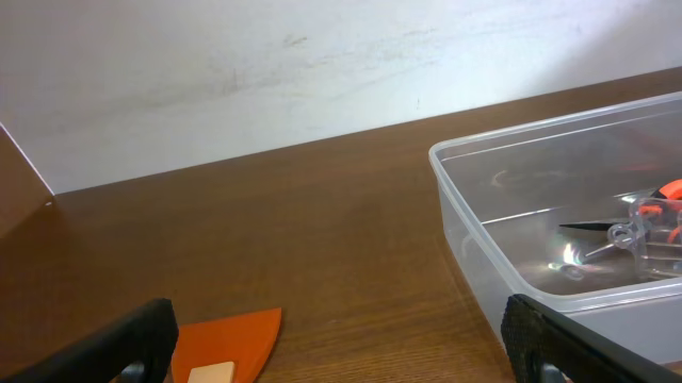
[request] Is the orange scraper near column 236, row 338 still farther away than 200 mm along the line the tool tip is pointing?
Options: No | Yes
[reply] No
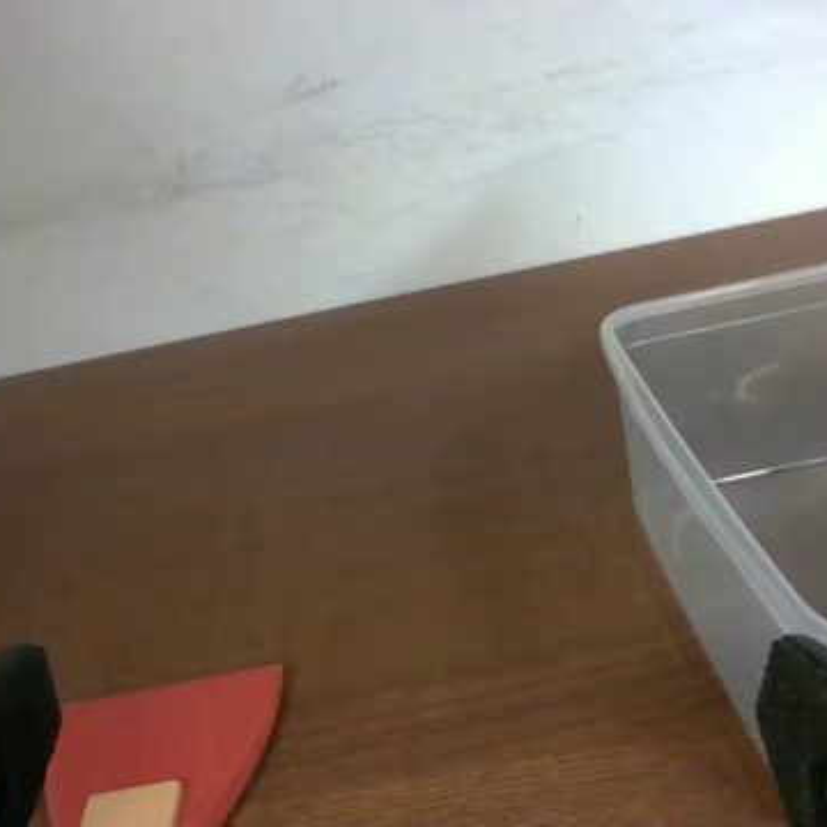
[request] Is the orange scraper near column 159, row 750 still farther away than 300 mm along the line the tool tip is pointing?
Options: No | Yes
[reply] No
